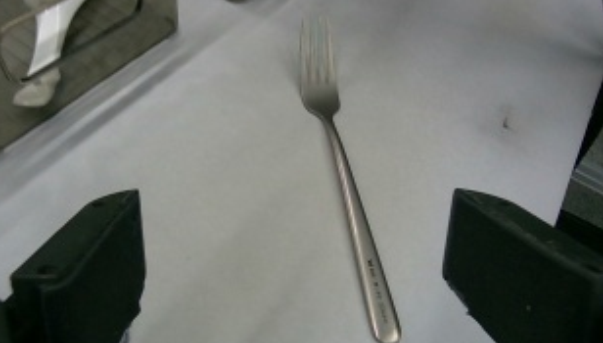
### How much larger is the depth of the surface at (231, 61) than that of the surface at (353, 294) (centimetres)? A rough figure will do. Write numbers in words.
seven centimetres

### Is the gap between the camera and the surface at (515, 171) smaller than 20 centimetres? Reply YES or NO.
NO

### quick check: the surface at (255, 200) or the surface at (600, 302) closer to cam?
the surface at (600, 302)

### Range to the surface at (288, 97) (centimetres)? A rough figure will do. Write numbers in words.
twenty-six centimetres

